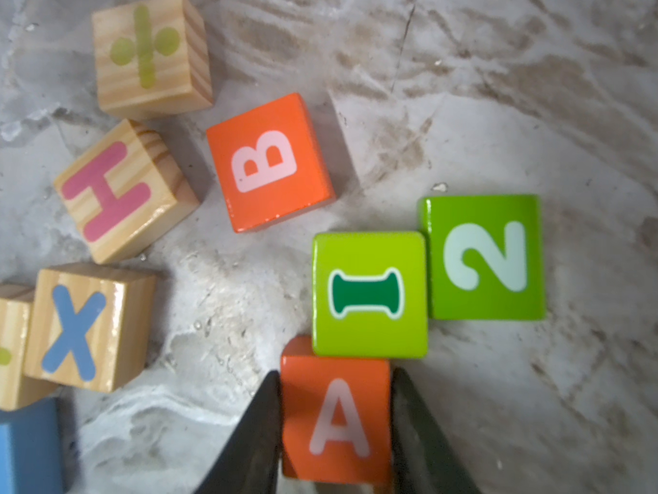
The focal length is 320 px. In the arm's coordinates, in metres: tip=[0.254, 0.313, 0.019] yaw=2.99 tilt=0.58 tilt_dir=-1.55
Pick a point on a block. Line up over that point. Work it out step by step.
Block: at (335, 420)
Spot straight below the gripper: (339, 387)
Error right in the picture ≈ 0.000 m
Error up in the picture ≈ -0.003 m
Picture right, in the arm's axes = (cos(yaw), sin(yaw)) = (cos(2.99), sin(2.99)) = (-0.989, 0.151)
Picture up, in the arm's axes = (-sin(yaw), cos(yaw)) = (-0.151, -0.989)
Move = error right · picture right + error up · picture up = 0.000 · (-0.989, 0.151) + (-0.003) · (-0.151, -0.989) = (0.000, 0.003) m
Goal = tip + move = (0.254, 0.313) + (0.000, 0.003) = (0.254, 0.316) m
Length of the move = √(0.000² + 0.003²) = 0.003 m
Lined up before the move (within 0.02 m)? 0.003 < 0.02, so yes
